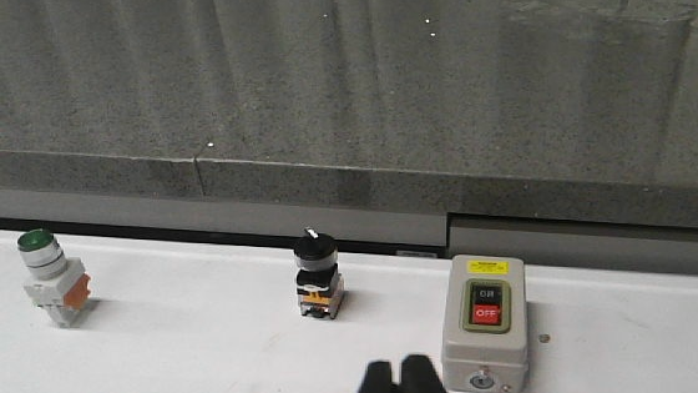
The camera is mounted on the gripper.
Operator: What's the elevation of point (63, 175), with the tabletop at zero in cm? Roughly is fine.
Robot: 7 centimeters
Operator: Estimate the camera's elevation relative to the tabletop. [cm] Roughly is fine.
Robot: 35 centimeters
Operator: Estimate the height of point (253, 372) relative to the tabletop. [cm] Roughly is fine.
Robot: 0 centimeters
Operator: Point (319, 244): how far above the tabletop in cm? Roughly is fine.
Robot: 7 centimeters
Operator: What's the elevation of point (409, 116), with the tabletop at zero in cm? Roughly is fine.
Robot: 9 centimeters
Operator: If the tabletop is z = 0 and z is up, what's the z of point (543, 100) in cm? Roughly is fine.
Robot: 9 centimeters
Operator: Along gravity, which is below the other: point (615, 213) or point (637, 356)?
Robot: Point (637, 356)
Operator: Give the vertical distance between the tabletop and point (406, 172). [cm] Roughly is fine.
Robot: 9 centimeters
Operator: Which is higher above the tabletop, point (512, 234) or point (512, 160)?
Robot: Point (512, 160)
